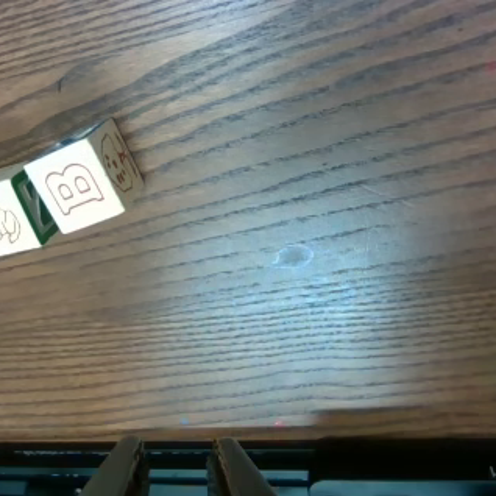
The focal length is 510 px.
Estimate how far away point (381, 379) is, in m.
0.238
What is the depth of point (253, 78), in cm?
18.2
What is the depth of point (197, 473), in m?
0.273
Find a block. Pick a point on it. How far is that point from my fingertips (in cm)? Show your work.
Where the fingertips would meet: pixel (173, 464), depth ≈ 9.5 cm
Block: pixel (83, 173), depth ≈ 18.3 cm
Forward = object depth − fingertip depth = 18.3 − 9.5 = 8.8 cm
Right of the fingertips ≈ -3.3 cm
Down from the fingertips ≈ -7.3 cm
Total distance = √(forward² + right² + down²) = √(8.8² + (-3.3)² + (-7.3)²) = 11.9 cm
